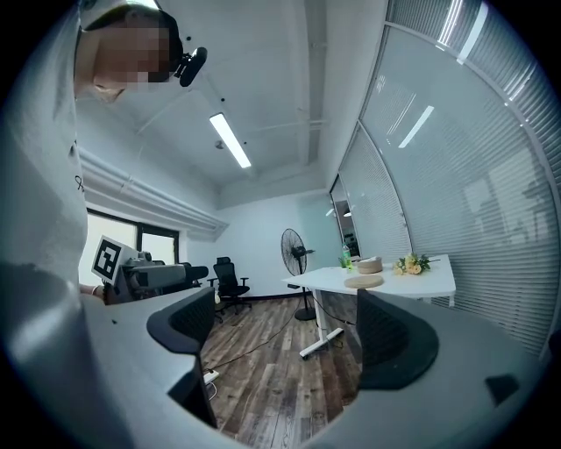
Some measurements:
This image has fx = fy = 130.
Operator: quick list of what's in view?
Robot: person, white table, flowers, fan, office chair, glass partition, gripper jaws
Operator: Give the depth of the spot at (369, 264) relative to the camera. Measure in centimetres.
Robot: 78
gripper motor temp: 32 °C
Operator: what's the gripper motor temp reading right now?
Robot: The gripper motor temperature reads 32 °C.
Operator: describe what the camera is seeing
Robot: A fisheye view of an office-like room with a wood-look floor, a white table with flowers and round tan items on it, a standing fan, an office chair, and a person at the left.
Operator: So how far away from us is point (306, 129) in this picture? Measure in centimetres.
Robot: 235
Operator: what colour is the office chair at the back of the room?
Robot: black
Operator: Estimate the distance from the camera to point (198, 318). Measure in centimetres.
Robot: 6
